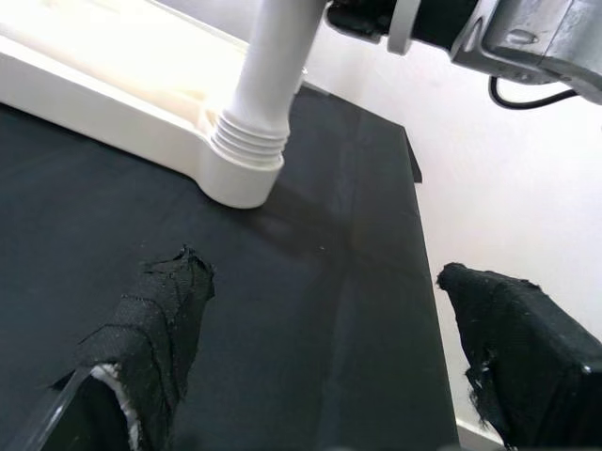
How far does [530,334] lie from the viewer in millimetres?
71

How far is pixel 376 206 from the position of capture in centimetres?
42.3

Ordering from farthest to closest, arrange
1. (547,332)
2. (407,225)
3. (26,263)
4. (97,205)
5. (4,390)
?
(407,225) > (97,205) > (26,263) > (4,390) > (547,332)

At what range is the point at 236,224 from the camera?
29.8 centimetres

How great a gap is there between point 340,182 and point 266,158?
0.16 m

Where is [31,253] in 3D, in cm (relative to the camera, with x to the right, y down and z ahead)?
(-15.0, 1.5, 20.8)

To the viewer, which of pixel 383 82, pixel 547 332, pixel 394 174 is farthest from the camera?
pixel 383 82

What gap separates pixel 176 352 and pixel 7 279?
16.8 cm

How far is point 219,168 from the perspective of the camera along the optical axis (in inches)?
11.11

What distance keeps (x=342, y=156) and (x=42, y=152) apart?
12.90 inches

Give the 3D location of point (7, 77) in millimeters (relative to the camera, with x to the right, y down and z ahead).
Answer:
(-204, -101, 260)

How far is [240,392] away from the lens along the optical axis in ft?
0.65

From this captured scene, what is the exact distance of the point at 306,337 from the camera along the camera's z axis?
0.797 feet

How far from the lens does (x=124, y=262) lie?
227 mm

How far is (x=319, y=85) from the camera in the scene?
0.66 meters

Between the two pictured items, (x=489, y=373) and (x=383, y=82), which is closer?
(x=489, y=373)

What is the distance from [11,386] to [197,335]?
4.89 inches

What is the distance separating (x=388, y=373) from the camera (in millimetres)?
247

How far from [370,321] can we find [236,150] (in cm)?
15.7

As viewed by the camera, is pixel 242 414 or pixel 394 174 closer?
pixel 242 414

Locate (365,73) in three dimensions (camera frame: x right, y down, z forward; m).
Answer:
(0.100, -0.255, 0.640)

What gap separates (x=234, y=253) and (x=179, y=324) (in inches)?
7.78
